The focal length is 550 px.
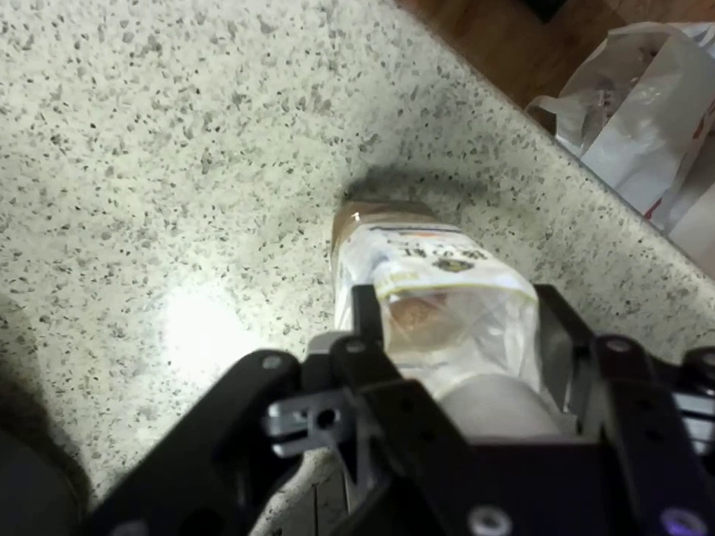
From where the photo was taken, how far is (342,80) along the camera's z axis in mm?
294

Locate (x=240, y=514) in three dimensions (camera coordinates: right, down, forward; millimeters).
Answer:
(-19, 39, 87)

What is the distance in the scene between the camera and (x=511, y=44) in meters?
1.105

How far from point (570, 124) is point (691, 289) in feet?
2.539

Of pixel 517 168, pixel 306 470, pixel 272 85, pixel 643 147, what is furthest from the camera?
pixel 643 147

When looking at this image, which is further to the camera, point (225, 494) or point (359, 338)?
point (359, 338)

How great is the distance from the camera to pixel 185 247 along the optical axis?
0.310 m

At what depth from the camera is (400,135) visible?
0.999 ft

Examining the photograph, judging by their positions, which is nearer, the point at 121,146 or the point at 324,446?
the point at 324,446

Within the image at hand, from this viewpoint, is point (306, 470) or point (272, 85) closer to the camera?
point (272, 85)

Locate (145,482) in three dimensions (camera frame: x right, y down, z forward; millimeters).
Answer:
(-33, 33, 84)

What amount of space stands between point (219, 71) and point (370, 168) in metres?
0.095

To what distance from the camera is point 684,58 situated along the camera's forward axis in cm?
83.6

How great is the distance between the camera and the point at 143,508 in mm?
80

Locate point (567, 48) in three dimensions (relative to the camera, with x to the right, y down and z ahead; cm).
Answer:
(42.8, -44.8, 111.6)

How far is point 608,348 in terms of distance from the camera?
125mm

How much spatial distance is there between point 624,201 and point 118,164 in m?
0.295

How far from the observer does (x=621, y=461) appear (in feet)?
0.278

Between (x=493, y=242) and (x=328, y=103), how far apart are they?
0.415 feet

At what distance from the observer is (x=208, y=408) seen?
0.336 feet

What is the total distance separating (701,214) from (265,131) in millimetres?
948

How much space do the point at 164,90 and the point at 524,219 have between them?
0.703ft

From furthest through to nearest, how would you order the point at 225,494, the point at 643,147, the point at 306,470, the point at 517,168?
the point at 643,147
the point at 306,470
the point at 517,168
the point at 225,494
